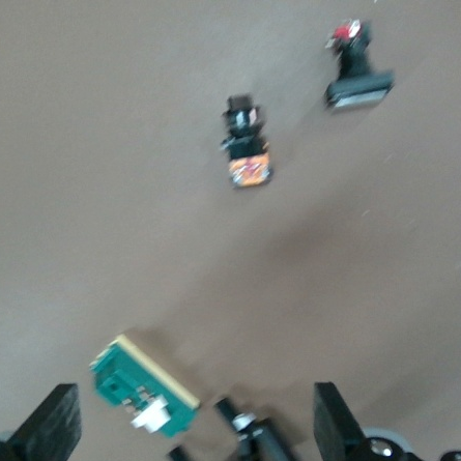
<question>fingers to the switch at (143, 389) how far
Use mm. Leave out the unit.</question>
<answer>275</answer>
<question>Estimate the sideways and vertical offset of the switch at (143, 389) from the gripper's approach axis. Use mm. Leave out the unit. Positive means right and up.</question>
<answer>-70, -113</answer>
